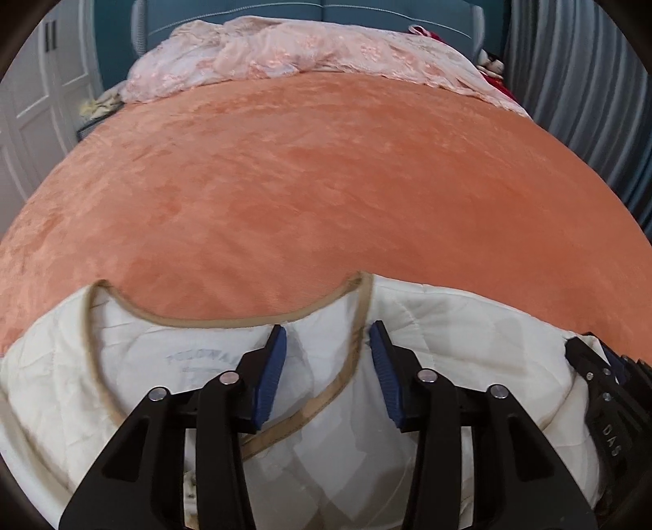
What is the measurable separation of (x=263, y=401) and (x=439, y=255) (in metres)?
0.14

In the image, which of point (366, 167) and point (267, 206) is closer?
point (267, 206)

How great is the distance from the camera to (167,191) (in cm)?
19.6

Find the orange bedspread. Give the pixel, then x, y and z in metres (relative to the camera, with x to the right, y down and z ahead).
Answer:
(326, 183), at (0.000, -0.066, 0.199)

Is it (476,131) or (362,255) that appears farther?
(476,131)

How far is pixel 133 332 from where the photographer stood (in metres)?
0.10

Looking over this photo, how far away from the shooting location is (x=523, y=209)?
0.653ft

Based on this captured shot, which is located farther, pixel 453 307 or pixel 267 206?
pixel 267 206

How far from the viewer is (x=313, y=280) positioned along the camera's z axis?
0.14 meters

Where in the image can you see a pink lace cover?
(306,53)

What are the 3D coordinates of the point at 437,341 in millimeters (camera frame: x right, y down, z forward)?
(54, 38, 109)

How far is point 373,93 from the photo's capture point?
17.40 inches

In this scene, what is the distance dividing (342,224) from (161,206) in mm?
158

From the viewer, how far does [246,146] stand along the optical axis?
24.8 centimetres

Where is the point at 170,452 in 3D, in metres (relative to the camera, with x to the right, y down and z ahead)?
(-0.043, 0.052, 0.044)

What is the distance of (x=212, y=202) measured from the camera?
18.3cm

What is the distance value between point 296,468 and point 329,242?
125 mm

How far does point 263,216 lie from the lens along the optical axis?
171 millimetres
